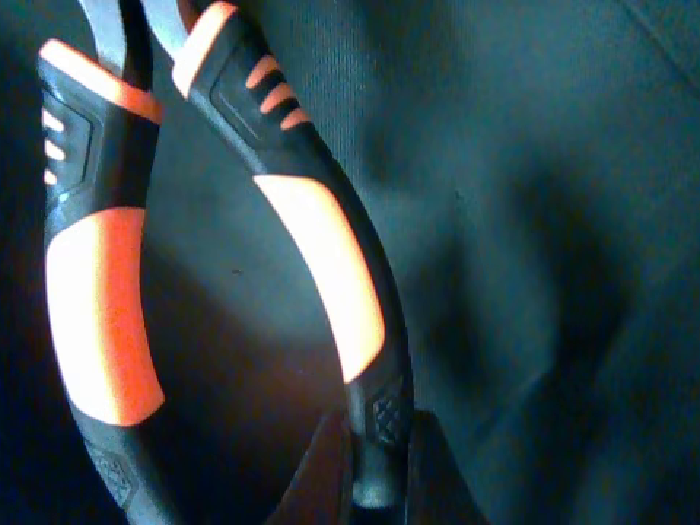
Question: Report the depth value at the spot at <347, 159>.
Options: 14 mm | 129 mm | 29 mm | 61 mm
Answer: 129 mm

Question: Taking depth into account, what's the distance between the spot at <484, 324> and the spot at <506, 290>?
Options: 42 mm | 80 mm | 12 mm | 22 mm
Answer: 12 mm

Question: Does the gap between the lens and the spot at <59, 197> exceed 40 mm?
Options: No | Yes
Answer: Yes

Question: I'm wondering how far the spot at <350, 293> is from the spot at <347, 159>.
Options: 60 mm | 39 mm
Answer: 60 mm

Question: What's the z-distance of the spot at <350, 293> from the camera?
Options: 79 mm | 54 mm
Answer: 79 mm

